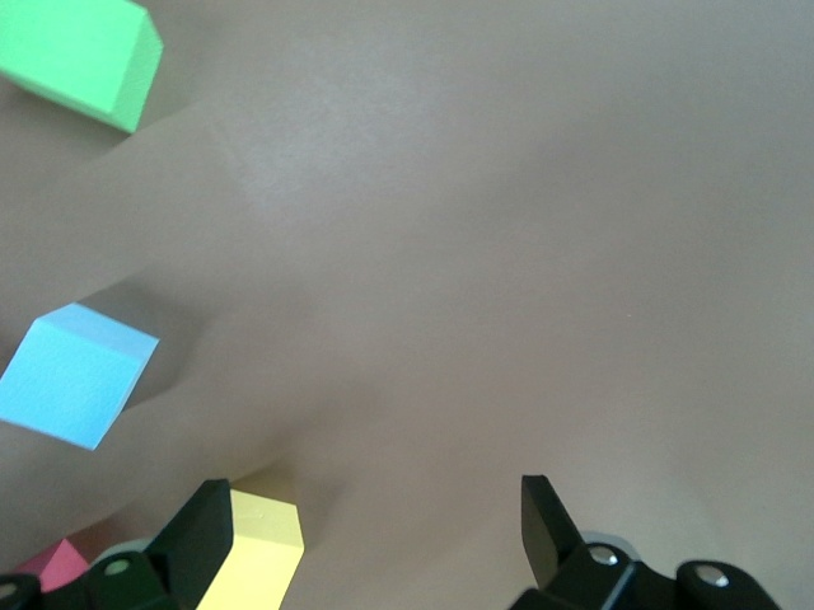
Q: To centre the green cube near x=83, y=54 in the photo, should the camera be panned left or right?
A: Left
Q: Using clock directions with 12 straight ahead, is the pink block near x=60, y=564 nearer 3 o'clock or 9 o'clock for someone behind the camera facing the same way?
A: 9 o'clock
Q: If a caption for this image read 'the green cube near x=83, y=54 is on the right, the yellow cube near x=256, y=575 is on the left', would the caption contain an error?
A: Yes
Q: Rotate this image 180 degrees: would the yellow cube near x=256, y=575 then appear higher than the green cube near x=83, y=54?
A: Yes
Q: Two claims: the pink block near x=60, y=564 is to the left of the yellow cube near x=256, y=575, or the pink block near x=60, y=564 is to the right of the yellow cube near x=256, y=575, from the camera's view. Which direction appears in the true claim: left or right?
A: Left
Q: Scanning this photo from bottom to top, which do you reach first, the pink block near x=60, y=564 or the green cube near x=83, y=54?
A: The pink block
